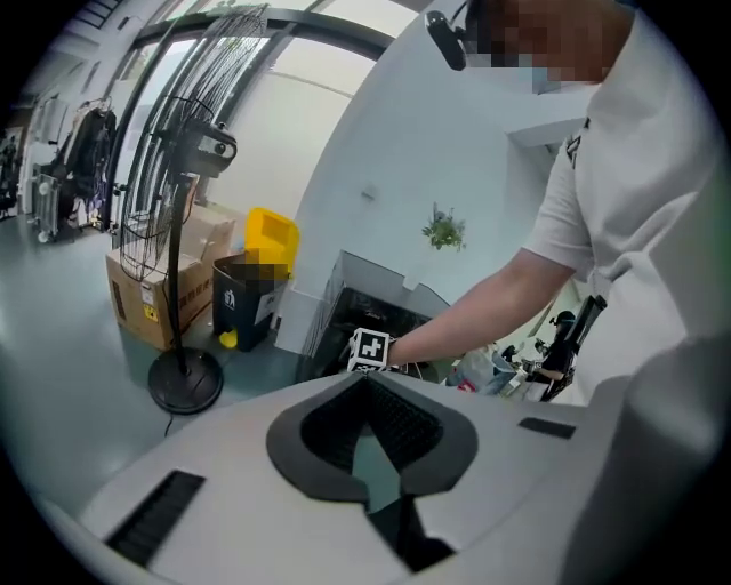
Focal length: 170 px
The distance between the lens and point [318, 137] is 100.9cm.
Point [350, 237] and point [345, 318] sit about 72.5cm from each other.
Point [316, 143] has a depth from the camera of 102.0cm.
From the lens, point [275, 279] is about 98.4cm away.
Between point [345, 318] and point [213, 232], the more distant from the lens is point [213, 232].
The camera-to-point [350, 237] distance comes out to 106.1cm.
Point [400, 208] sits 103.7cm from the camera.
